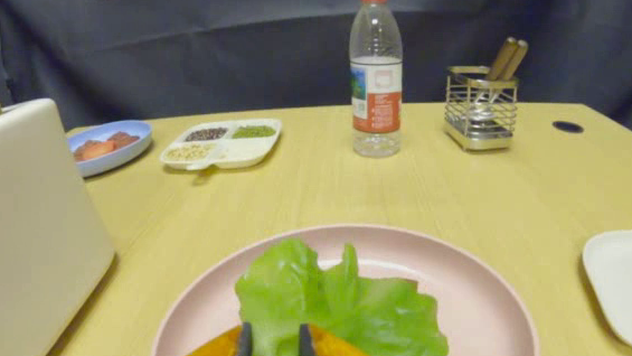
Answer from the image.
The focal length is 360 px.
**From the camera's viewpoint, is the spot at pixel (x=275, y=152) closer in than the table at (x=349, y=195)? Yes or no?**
no

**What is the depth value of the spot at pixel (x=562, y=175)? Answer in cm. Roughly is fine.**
About 35 centimeters from the camera.

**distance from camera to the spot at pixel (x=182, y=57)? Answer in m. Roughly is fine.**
Its depth is about 0.72 meters.

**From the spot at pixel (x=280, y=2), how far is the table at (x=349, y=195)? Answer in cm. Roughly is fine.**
Straight line: 56 centimeters.

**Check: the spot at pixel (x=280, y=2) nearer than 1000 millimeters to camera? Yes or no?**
yes

